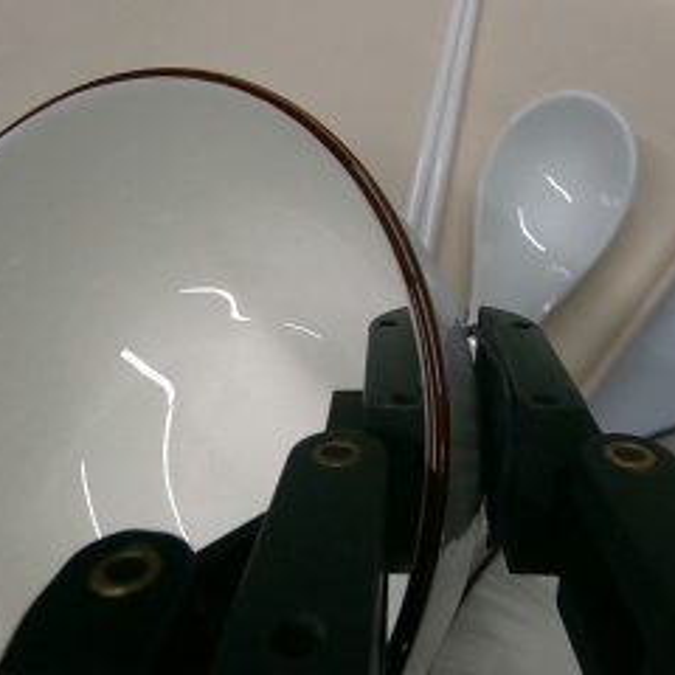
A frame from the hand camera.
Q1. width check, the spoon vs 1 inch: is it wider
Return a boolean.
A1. true

